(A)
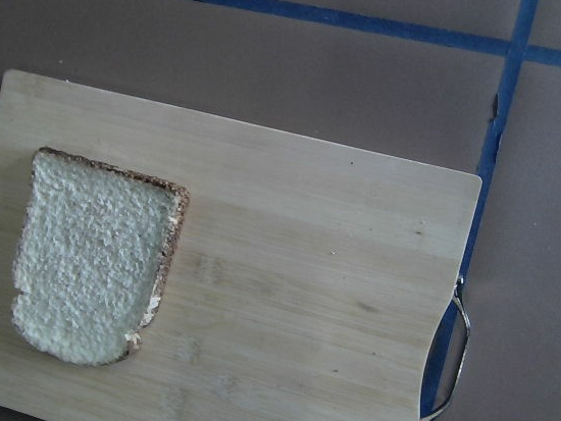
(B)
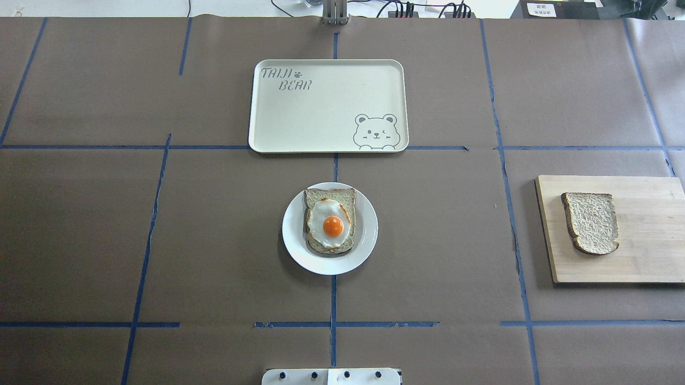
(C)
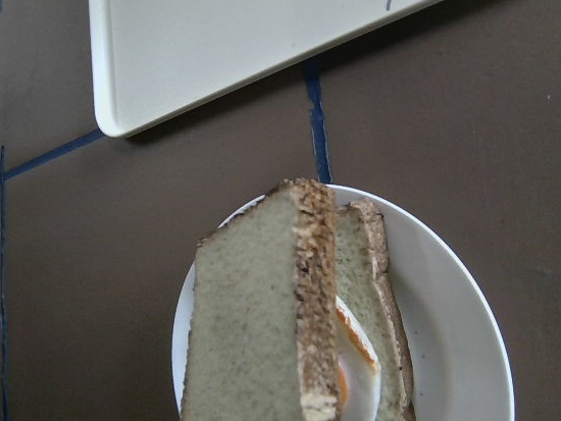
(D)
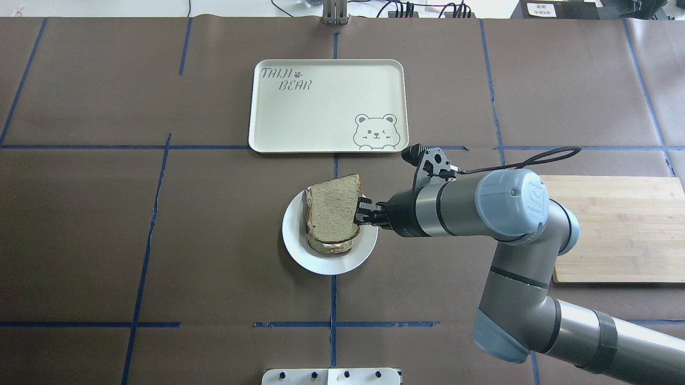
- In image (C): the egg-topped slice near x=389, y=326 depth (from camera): 8.6in
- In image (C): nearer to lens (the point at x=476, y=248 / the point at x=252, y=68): The point at x=476, y=248
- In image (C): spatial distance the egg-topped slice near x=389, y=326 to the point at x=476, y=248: 2.5in
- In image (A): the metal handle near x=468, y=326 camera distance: 12.6in
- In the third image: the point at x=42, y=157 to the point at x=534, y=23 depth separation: 9.3in
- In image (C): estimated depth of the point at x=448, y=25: 10.2in
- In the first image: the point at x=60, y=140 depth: 13.3in
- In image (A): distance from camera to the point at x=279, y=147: 12.6in
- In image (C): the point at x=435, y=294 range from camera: 8.9in
